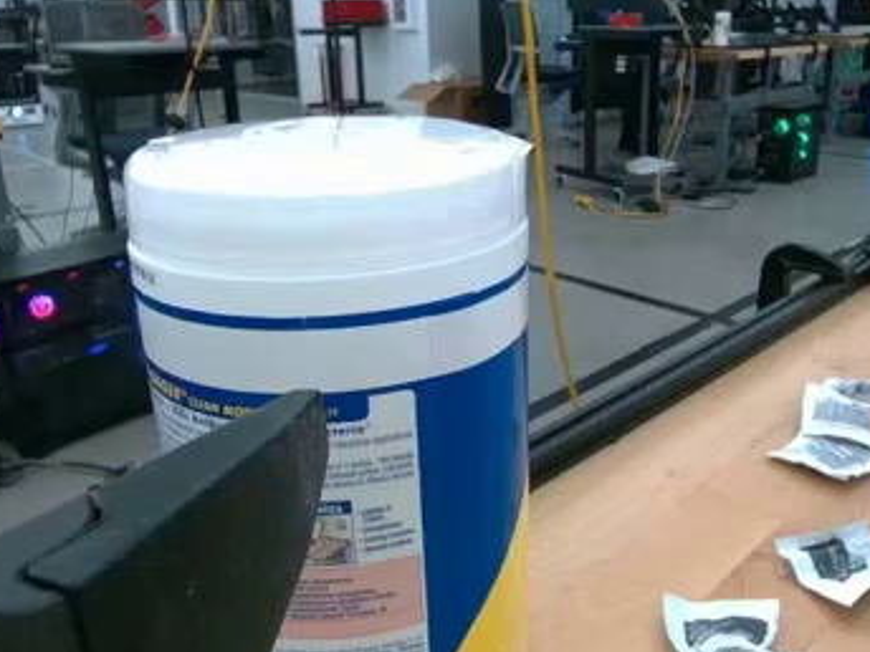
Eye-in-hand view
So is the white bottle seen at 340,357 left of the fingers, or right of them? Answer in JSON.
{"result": "left"}
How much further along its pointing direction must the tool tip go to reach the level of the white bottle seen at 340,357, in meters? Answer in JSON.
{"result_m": 0.07}
